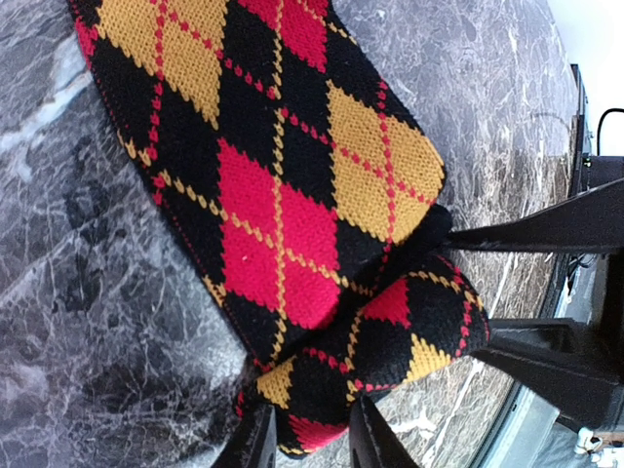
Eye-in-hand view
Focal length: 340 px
From this vantage point, how far off is the surface at 245,331?
About 86 millimetres

From this vantage point, how far off is the surface at 100,91?
About 62 millimetres

From this vantage point, how far off is the surface at 260,96?
About 79 millimetres

